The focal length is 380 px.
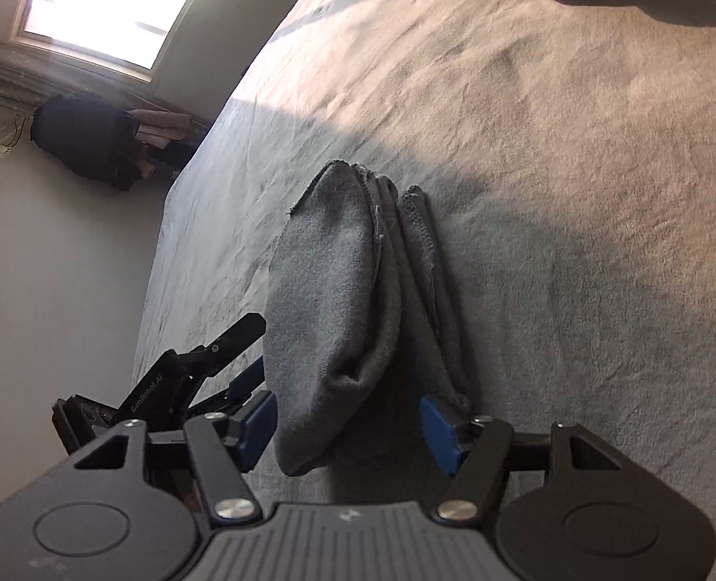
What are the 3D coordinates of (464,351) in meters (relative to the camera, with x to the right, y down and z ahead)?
(0.058, 0.033, 0.199)

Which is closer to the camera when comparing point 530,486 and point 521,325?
point 530,486

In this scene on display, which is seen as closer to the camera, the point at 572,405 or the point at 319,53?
the point at 572,405

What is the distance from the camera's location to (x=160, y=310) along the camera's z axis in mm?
1057

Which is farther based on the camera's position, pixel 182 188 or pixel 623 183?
pixel 182 188

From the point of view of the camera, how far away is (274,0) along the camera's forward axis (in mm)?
1797

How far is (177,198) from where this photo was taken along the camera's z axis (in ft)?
5.006

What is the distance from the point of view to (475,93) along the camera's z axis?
250 millimetres

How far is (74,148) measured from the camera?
1.884 metres

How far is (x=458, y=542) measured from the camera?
47 millimetres

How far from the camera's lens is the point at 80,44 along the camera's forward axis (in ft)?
5.622

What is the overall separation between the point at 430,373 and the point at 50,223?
2.533m

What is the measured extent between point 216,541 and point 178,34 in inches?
108.08

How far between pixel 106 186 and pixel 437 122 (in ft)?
8.855

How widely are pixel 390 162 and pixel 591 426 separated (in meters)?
0.261

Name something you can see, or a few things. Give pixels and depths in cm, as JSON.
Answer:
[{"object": "dark bag", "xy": [84, 143], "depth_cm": 189.5}]

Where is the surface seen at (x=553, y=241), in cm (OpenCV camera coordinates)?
(9.8, -2.6, 17.3)

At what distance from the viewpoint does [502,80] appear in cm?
23.4
